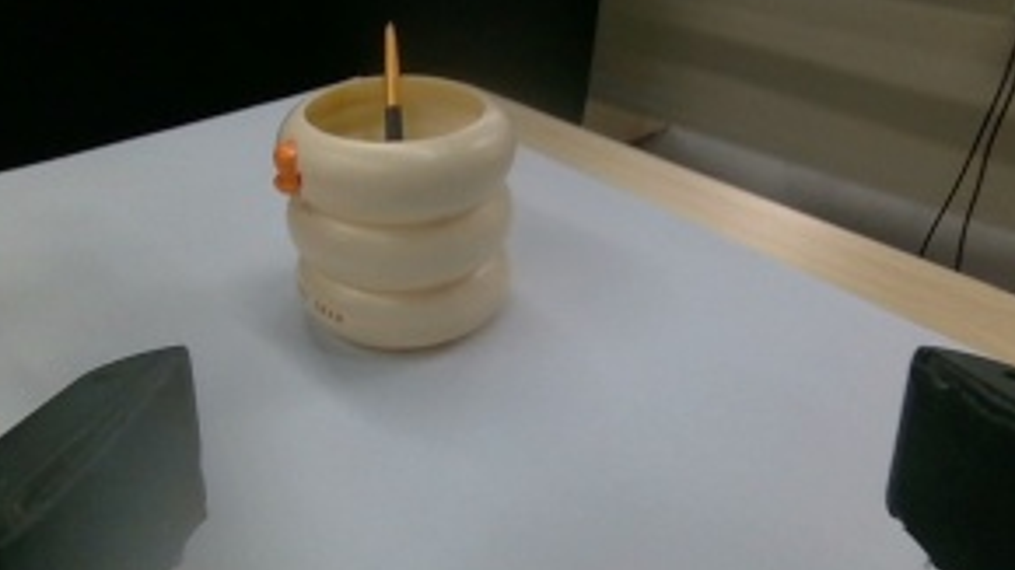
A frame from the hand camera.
(1) Quick check: width of the cup (centimeters)?
Solution: 9.6
(2) How far into the scene is the cup, counting from the camera (centimeters)?
Solution: 29.9
